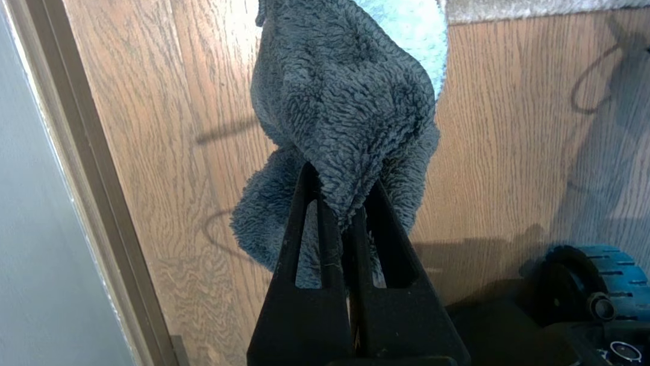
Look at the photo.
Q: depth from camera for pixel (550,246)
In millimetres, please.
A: ~556 millimeters.
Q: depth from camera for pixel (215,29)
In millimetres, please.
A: ~430 millimeters.
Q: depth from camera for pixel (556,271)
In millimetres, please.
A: ~509 millimeters.
